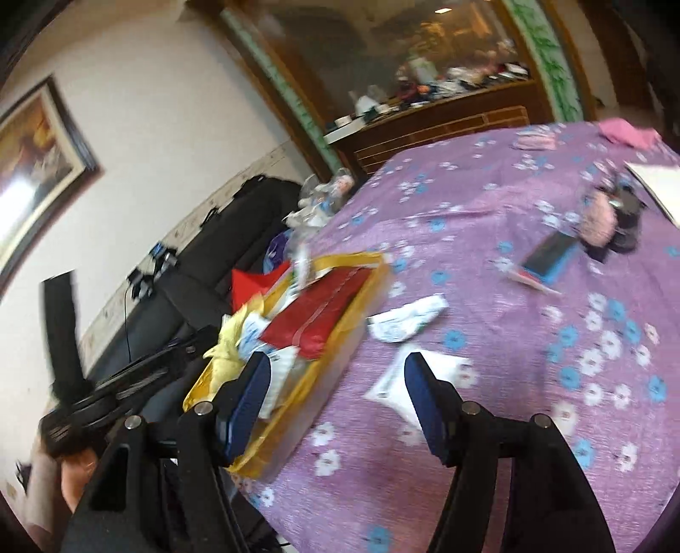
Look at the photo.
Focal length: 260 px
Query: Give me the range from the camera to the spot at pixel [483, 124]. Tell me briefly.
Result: The spot at pixel [483, 124] has a depth from the camera of 0.86m.
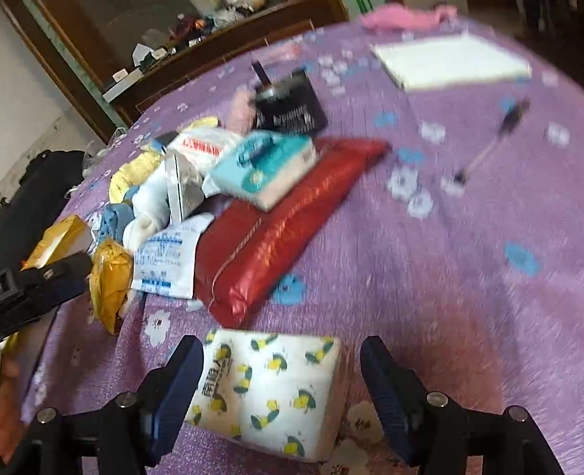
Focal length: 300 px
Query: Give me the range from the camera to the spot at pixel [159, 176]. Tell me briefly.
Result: The spot at pixel [159, 176] has a depth from the camera of 0.26m.
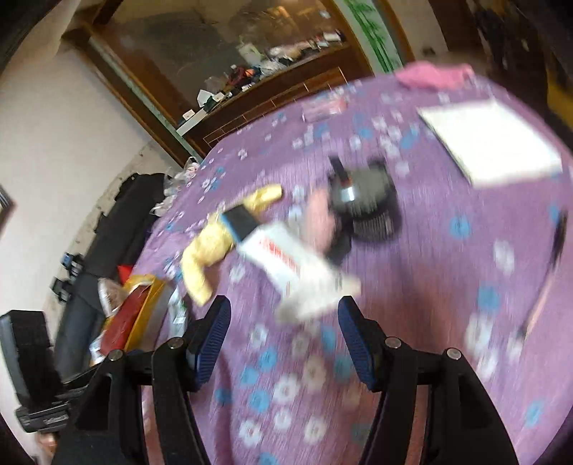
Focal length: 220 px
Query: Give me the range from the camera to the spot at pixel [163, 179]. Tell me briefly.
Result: The spot at pixel [163, 179] has a depth from the camera of 1.35m.
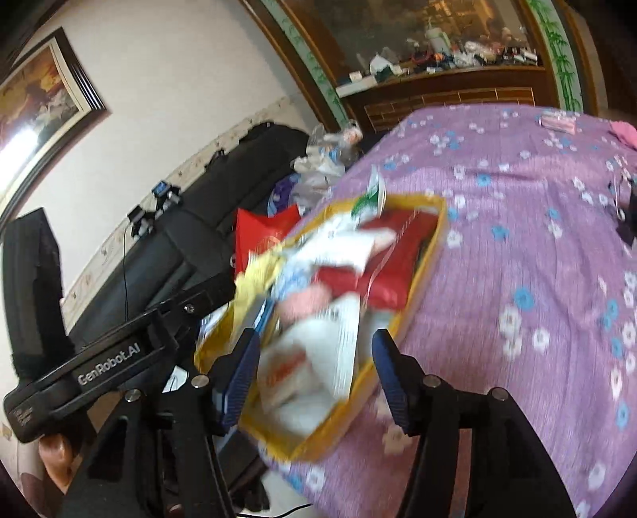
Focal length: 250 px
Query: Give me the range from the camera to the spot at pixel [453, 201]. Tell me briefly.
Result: The spot at pixel [453, 201] has a depth from the camera of 0.28m.
